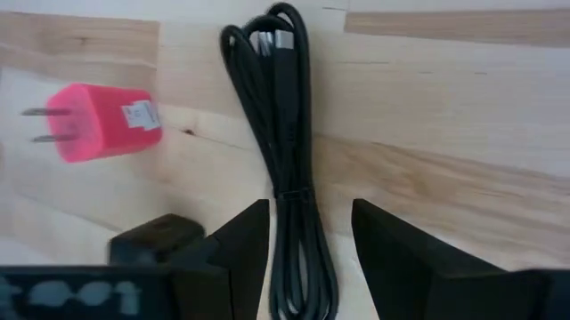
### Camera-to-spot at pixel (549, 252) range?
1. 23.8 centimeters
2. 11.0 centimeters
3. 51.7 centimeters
2.

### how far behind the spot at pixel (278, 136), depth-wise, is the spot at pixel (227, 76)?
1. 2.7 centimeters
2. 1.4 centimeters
1.

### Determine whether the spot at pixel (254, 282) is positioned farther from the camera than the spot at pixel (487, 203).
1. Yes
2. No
2.

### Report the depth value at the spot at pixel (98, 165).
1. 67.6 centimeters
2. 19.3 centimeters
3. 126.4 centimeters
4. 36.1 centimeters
2.

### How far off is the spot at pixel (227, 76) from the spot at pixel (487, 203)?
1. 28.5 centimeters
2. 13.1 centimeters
2.

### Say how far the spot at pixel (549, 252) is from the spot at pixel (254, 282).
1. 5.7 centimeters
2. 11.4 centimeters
2.

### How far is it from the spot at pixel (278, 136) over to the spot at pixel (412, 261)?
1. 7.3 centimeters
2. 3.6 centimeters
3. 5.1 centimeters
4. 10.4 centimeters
1.

